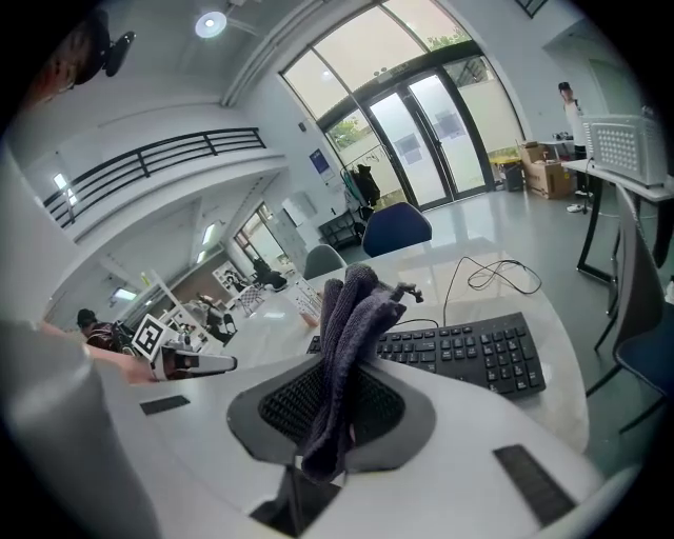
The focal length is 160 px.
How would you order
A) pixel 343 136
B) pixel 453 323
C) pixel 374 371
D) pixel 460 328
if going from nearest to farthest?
pixel 374 371
pixel 460 328
pixel 453 323
pixel 343 136

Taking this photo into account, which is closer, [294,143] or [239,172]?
[239,172]

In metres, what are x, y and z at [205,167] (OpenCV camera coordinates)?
(-1.998, -1.617, 1.734)

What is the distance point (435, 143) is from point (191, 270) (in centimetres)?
755.2

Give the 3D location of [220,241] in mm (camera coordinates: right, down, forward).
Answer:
(-4557, -1263, 5348)

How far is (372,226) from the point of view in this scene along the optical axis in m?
1.025

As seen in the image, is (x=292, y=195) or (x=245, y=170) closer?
(x=245, y=170)

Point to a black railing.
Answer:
(158, 160)

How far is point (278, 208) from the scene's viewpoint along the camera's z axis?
3.965 metres

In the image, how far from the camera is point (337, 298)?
109 millimetres

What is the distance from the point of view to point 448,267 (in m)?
0.378

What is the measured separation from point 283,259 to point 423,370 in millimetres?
5417

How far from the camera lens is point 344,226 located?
133.94 inches

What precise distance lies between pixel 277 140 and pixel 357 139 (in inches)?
70.78

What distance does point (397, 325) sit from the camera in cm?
32.5

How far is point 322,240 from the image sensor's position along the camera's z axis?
3614 mm

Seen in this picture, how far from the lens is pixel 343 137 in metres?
2.602

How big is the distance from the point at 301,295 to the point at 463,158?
356.1 cm
